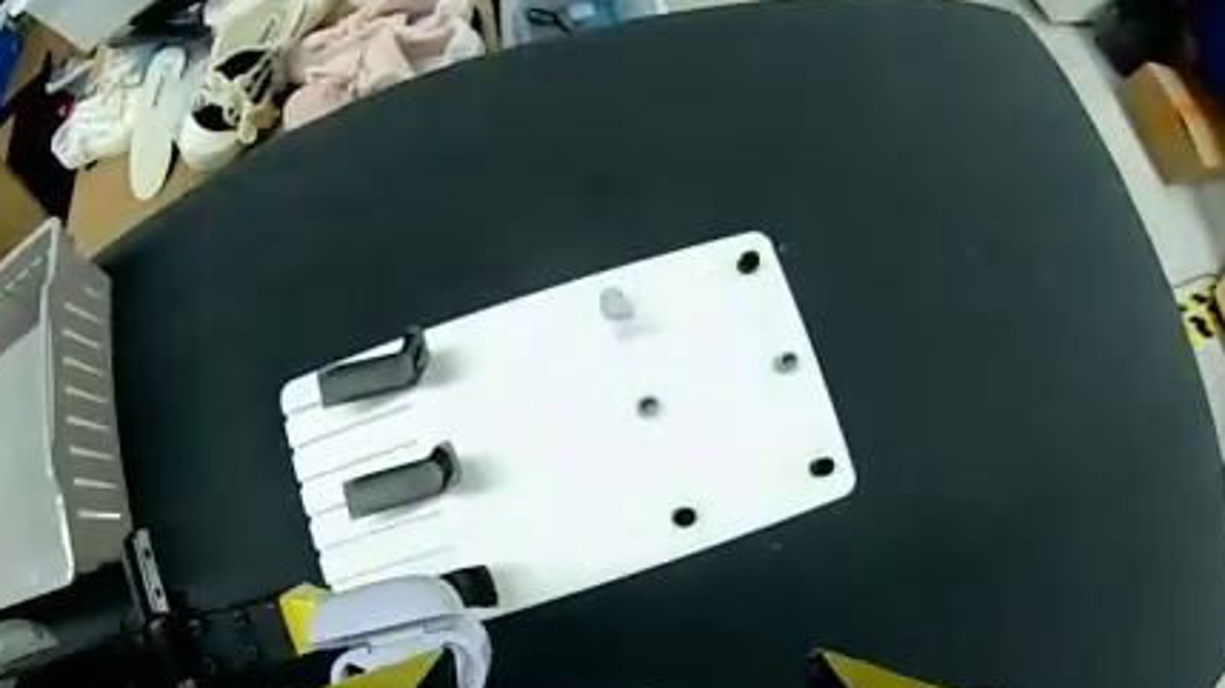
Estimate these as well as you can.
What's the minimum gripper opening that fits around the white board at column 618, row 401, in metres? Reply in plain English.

The true width of the white board at column 618, row 401 is 0.159 metres.

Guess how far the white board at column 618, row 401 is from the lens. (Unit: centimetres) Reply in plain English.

Looking through the camera, the white board at column 618, row 401 is about 31.8 centimetres away.

